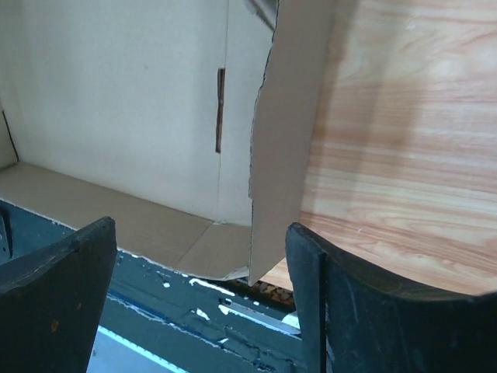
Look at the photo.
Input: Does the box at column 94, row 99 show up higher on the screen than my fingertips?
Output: Yes.
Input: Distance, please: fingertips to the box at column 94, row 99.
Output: About 8 inches.
